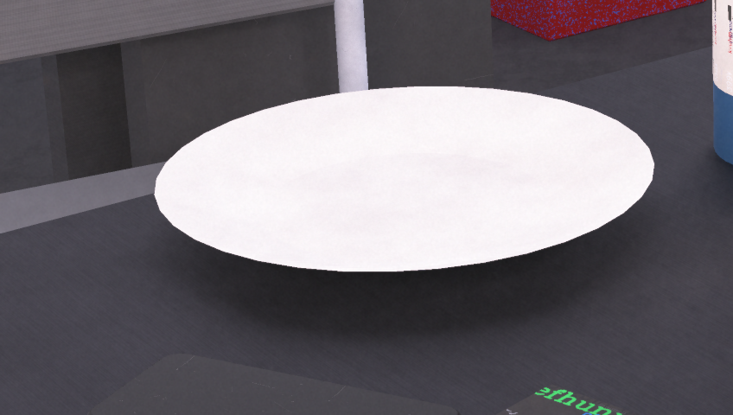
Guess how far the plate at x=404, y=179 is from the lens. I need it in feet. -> 4.9 ft.
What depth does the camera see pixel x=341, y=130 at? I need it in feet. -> 5.0 ft.
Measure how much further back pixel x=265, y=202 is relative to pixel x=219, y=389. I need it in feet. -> 0.7 ft.
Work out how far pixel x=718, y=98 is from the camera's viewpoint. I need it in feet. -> 4.9 ft.
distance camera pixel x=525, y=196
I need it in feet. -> 4.7 ft.
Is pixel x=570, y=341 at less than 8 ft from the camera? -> Yes.
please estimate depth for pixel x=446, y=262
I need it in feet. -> 4.4 ft.
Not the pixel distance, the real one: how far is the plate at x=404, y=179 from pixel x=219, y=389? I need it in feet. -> 0.9 ft.
